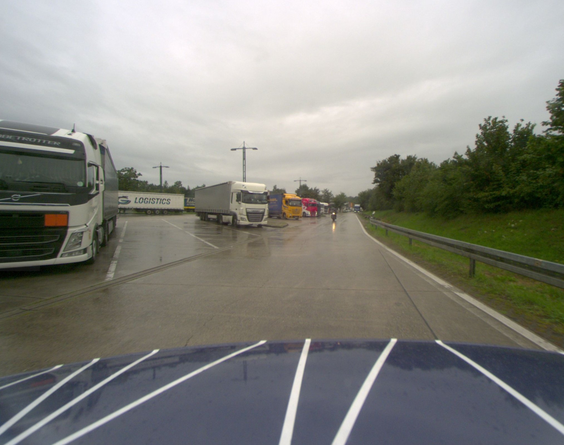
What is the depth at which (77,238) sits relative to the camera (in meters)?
6.92

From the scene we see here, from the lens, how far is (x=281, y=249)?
10759 mm

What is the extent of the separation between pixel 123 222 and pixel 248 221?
47.9 feet

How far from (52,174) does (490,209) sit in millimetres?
15903

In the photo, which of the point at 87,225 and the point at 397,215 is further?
the point at 397,215

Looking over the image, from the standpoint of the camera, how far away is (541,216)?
25.9 feet

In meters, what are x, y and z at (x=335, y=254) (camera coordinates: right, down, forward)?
(1.95, 1.12, 8.76)

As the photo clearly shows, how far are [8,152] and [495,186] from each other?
15720 millimetres

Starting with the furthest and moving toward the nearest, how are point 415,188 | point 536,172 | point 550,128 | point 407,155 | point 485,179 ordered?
point 407,155 → point 415,188 → point 485,179 → point 536,172 → point 550,128

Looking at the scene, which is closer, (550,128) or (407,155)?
(550,128)

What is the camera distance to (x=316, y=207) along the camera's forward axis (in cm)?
5272

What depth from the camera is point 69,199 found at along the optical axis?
22.2 ft

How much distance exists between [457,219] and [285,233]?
34.8 feet

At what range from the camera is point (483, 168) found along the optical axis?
9801 millimetres

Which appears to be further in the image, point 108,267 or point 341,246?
point 341,246

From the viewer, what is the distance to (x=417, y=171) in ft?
89.8

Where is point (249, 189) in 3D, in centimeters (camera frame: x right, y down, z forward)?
(-247, -269, 2094)

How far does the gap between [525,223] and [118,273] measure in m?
13.1

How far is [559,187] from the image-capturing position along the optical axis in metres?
6.78

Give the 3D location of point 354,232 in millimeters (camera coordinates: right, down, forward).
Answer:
(4879, 661, 16332)

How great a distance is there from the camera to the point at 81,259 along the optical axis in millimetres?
7057

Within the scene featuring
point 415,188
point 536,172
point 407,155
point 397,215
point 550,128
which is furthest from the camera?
point 407,155

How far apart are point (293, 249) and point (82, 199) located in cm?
682
